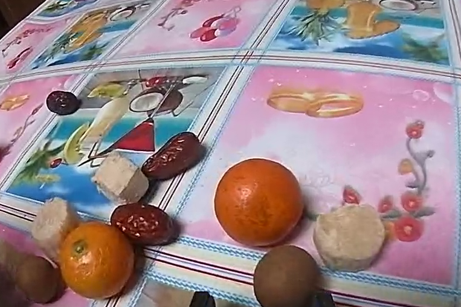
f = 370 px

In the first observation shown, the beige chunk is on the right.
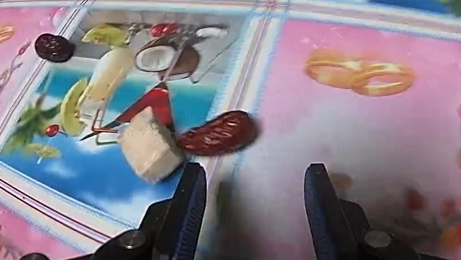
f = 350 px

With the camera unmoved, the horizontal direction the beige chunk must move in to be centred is right.
